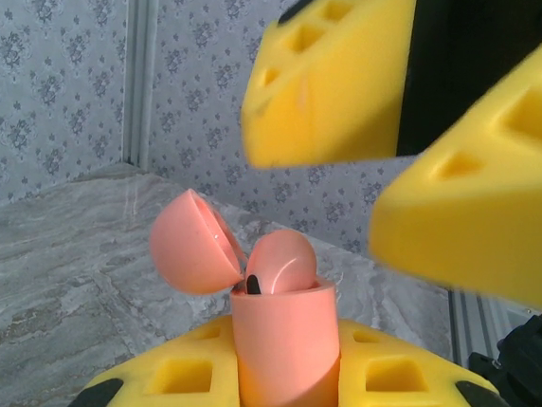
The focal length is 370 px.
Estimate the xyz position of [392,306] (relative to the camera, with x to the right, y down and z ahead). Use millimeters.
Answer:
(191, 162, 580)

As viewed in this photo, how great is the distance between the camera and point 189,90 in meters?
0.760

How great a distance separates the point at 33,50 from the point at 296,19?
0.638 m

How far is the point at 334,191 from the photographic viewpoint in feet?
2.433

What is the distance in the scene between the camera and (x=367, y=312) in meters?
0.557

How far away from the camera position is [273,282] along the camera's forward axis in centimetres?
6.8

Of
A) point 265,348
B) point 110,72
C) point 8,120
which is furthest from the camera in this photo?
point 110,72

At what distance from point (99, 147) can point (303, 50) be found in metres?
0.773

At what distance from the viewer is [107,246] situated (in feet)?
1.824

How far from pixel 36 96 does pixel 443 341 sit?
2.408ft

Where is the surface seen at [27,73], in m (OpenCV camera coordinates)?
(-0.376, -0.201, 0.573)

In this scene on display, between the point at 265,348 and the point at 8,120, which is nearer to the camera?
the point at 265,348

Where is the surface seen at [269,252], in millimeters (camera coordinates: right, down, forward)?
(0, 9, 71)

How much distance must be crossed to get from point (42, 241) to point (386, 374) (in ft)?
1.904

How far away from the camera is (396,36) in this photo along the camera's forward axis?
0.084 metres

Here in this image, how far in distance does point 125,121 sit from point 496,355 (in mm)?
797

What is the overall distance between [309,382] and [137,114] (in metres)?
0.827

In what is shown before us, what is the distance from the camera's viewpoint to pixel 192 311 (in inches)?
18.90

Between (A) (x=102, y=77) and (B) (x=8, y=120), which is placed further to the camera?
(A) (x=102, y=77)

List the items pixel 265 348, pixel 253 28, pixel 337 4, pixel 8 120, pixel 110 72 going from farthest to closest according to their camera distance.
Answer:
pixel 110 72 > pixel 253 28 > pixel 8 120 > pixel 337 4 > pixel 265 348

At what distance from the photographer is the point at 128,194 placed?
2.288 ft

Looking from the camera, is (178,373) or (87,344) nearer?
(178,373)

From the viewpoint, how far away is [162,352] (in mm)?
70
